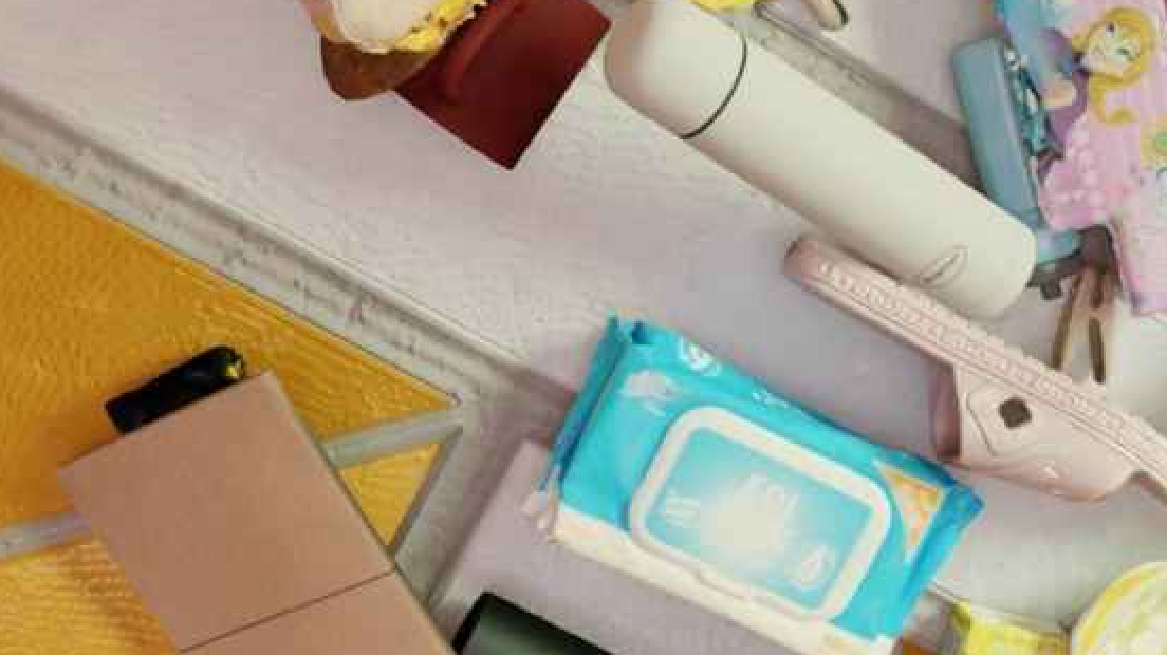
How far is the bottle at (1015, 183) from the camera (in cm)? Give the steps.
Opposite edges: (971, 43), (1060, 296)
Physical size ≈ 13.0 cm
Size in pixels = √((1060 − 971)² + (296 − 43)²) = 268 px
Focal length ≈ 1940 px
Distance from the camera = focal length × physical size ÷ size in pixels = 1940 × 13.0 ÷ 268 = 94.1 cm
